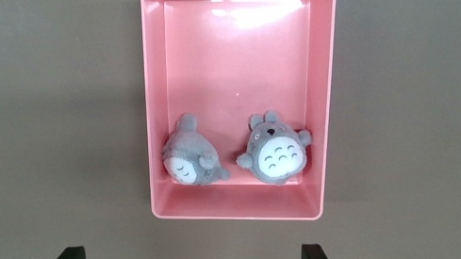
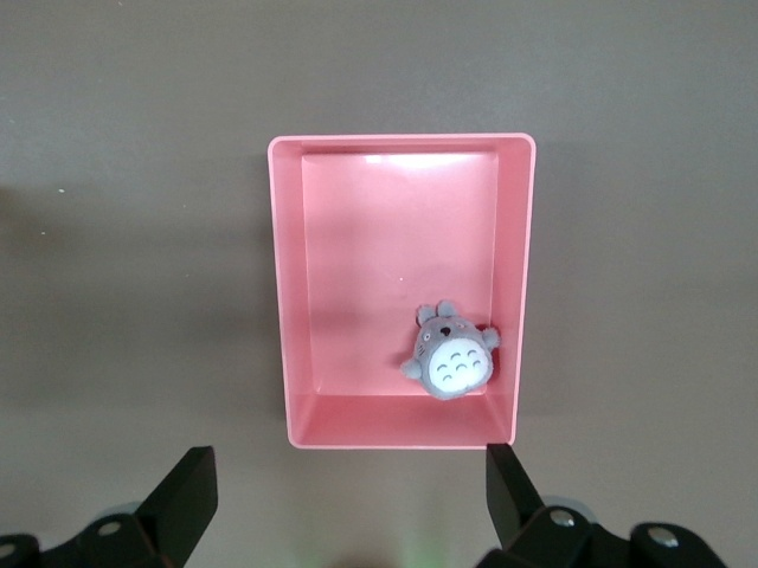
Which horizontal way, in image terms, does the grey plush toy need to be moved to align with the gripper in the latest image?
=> Left.
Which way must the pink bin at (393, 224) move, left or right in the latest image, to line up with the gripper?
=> Left.
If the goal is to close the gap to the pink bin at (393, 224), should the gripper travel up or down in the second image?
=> Up.
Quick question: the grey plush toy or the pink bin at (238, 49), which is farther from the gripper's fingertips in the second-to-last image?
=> The pink bin.
